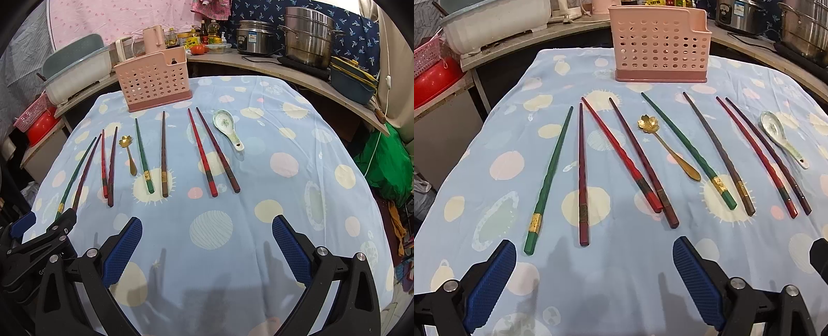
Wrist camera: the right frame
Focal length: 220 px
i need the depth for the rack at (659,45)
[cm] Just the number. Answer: 33.7
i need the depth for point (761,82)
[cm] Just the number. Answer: 40.2
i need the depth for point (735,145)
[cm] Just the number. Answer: 25.9
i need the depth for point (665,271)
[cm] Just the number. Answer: 15.3
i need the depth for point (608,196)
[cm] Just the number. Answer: 20.7
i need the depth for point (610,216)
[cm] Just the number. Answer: 19.0
